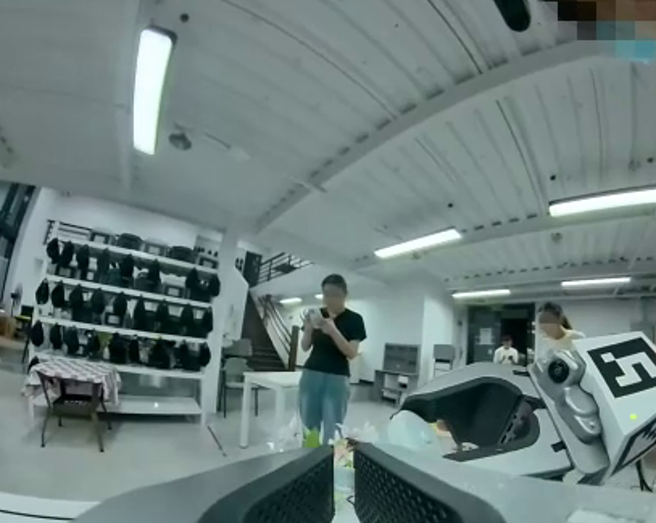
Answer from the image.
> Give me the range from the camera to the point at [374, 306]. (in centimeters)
Close to 555.7 centimeters.
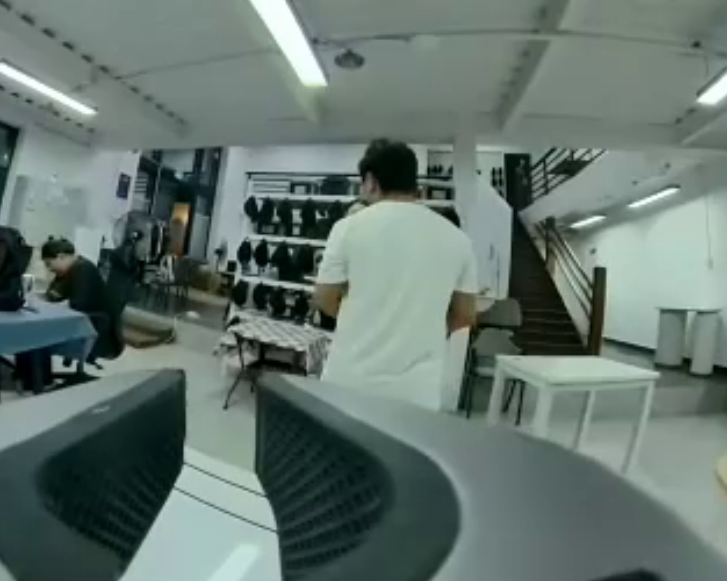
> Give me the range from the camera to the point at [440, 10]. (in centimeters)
Close to 197.7 centimeters.
